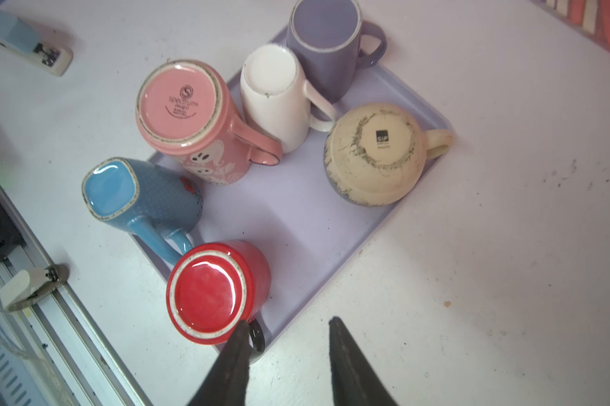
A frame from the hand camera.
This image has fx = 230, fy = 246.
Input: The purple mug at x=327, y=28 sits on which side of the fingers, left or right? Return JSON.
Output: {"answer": "right"}
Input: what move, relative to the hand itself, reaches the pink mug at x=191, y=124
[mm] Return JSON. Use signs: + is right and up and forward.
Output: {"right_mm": -78, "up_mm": 51, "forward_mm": 145}
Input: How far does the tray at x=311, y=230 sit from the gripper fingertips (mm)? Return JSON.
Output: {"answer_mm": 197}
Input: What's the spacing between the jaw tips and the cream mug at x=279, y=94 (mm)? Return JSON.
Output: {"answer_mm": 183}
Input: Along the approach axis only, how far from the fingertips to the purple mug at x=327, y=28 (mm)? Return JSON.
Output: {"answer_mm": 224}
